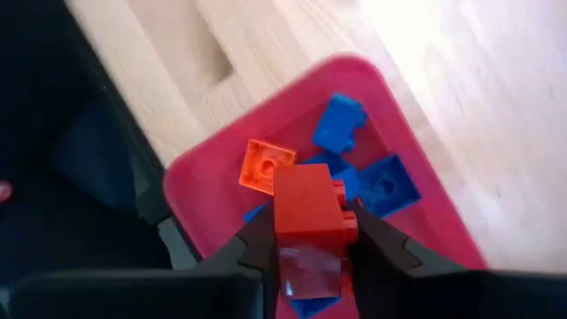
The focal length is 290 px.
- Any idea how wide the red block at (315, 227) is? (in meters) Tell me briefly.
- In reality, the red block at (315, 227) is 0.02 m wide.
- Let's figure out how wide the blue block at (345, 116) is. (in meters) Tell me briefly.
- For the blue block at (345, 116), the width is 0.02 m.
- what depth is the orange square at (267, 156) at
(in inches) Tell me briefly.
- In camera coordinates, the orange square at (267, 156) has a depth of 7 in.
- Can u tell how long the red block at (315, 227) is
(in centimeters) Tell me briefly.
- Measured end to end, the red block at (315, 227) is approximately 4 cm.
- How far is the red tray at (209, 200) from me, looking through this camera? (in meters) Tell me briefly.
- From the viewpoint of this photo, the red tray at (209, 200) is 0.22 m away.
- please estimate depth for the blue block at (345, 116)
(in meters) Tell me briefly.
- The blue block at (345, 116) sits 0.16 m from the camera.
